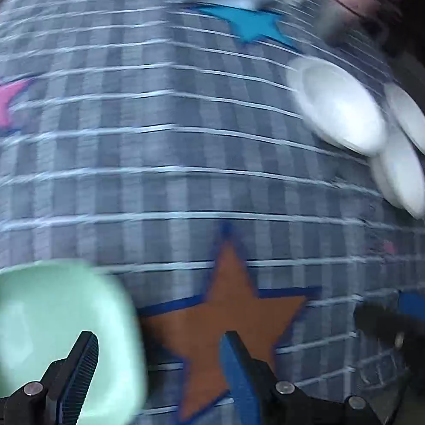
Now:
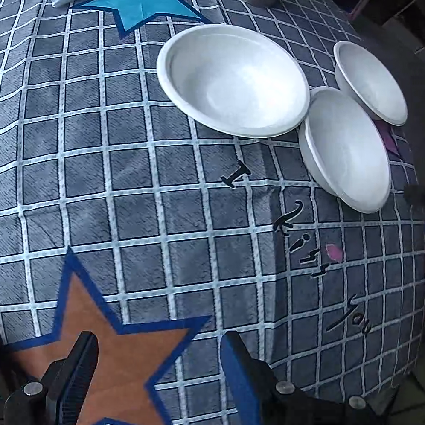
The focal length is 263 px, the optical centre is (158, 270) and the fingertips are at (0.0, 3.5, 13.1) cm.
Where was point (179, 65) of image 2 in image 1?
[309, 86]
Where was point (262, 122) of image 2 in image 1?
[356, 141]
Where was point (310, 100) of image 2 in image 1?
[386, 130]
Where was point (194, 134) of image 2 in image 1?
[309, 142]
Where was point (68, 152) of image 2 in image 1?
[215, 130]
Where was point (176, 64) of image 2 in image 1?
[308, 85]
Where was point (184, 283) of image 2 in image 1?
[305, 256]
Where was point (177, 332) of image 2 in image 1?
[298, 299]
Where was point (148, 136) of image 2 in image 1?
[274, 135]
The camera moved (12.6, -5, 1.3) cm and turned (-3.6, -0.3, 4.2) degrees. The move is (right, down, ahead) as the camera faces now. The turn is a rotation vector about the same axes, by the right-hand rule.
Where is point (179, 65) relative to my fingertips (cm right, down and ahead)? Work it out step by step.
In image 1: (309, 86)
Lens distortion: too large to triangulate
Depth: about 18.1 cm
Right of the camera: about 1.9 cm
Down from the camera: about -18.3 cm
Offset = (right, down, depth) - fingertips = (1.9, -18.3, 18.1) - (0.0, 3.5, 13.1) = (1.9, -21.8, 5.0) cm
Would the fingertips close on that exact spot? no
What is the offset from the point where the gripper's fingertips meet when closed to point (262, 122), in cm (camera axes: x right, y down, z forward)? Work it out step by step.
In image 1: (356, 141)
Lens distortion: too large to triangulate
Depth: about 19.9 cm
Right of the camera: about 9.5 cm
Down from the camera: about -13.6 cm
Offset = (right, down, depth) - fingertips = (9.5, -13.6, 19.9) - (0.0, 3.5, 13.1) = (9.5, -17.1, 6.8) cm
Would the fingertips close on that exact spot? no
